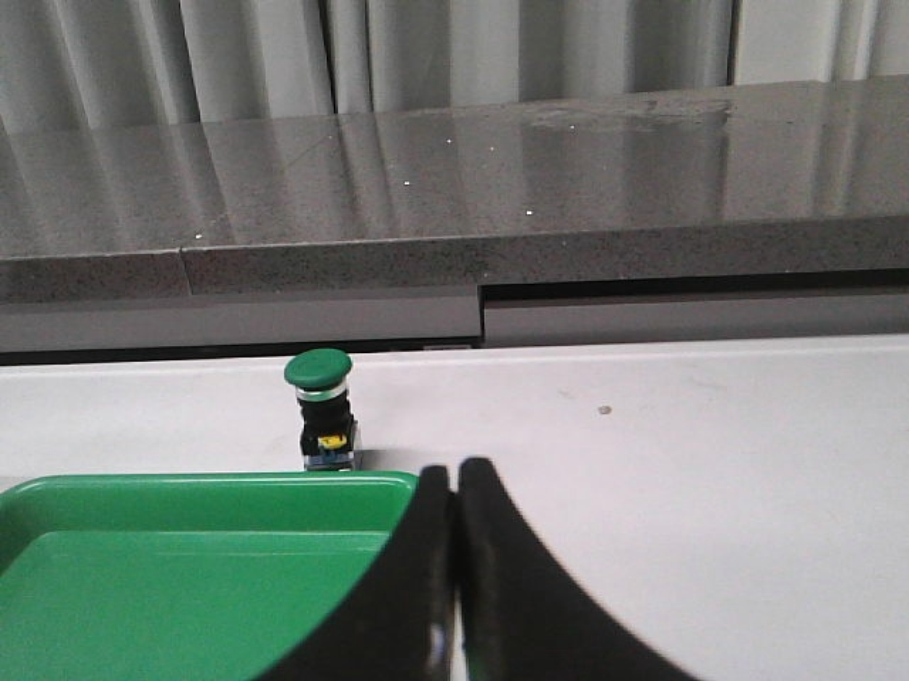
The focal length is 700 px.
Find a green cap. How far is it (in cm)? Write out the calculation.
Location: (317, 369)
Opposite edges: (286, 369), (350, 369)
Apparent size = 350 - 286 = 64 px
Physical size ~ 3.6 cm
Distance = focal length * physical size / apparent size = 700 * 3.6 / 64 = 39.4 cm
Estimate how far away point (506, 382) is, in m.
0.509
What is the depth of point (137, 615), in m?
0.339
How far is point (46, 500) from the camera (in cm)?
39.6
